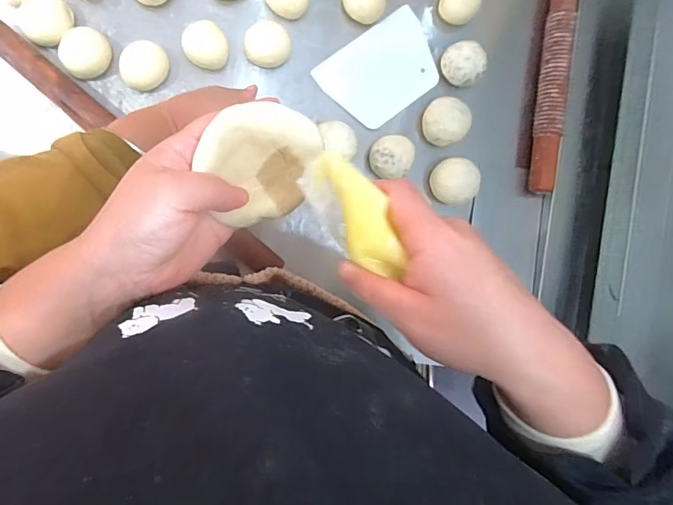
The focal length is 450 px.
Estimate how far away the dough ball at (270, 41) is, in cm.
52.3
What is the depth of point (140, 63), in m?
0.492
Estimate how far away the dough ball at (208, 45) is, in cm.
51.9
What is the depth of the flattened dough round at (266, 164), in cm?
28.5
